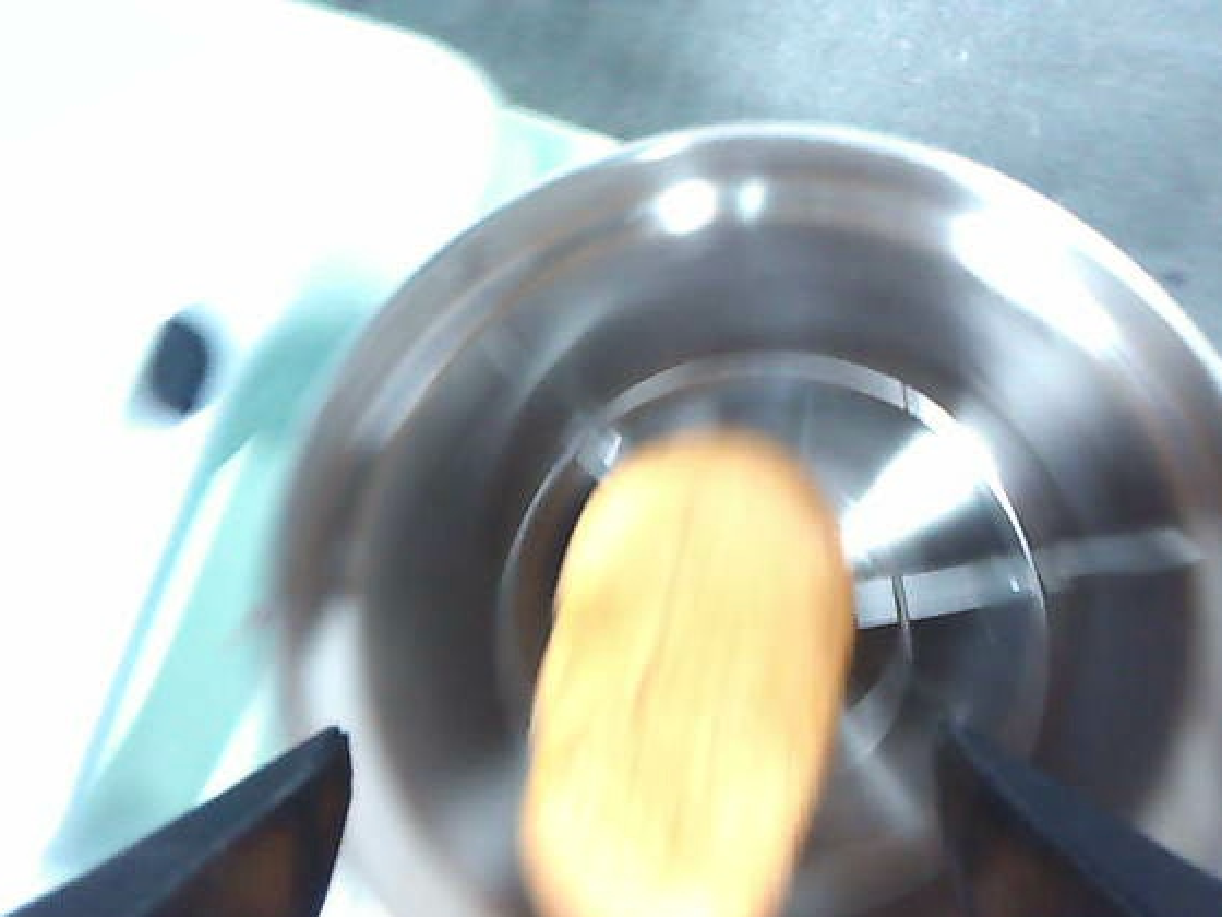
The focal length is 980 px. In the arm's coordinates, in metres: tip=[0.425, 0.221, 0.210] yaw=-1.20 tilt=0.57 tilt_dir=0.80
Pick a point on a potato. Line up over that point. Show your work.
Potato: pixel (688, 704)
Spot straight below the gripper: (701, 738)
Offset right in the picture ~ -0.002 m
Offset up in the picture ~ 0.005 m
Picture right, in the arm's axes = (cos(yaw), sin(yaw)) = (cos(-1.20), sin(-1.20)) = (0.362, -0.932)
Picture up, in the arm's axes = (-sin(yaw), cos(yaw)) = (0.932, 0.362)
Move = offset right * picture right + offset up * picture up = -0.002 * (0.362, -0.932) + 0.005 * (0.932, 0.362) = (0.004, 0.004) m
Goal = tip + move = (0.425, 0.221) + (0.004, 0.004) = (0.429, 0.225) m
Length of the move = sqrt(0.004**2 + 0.004**2) = 0.006 m
Lined up before moving (within 0.02 m)? 0.006 < 0.02, so yes
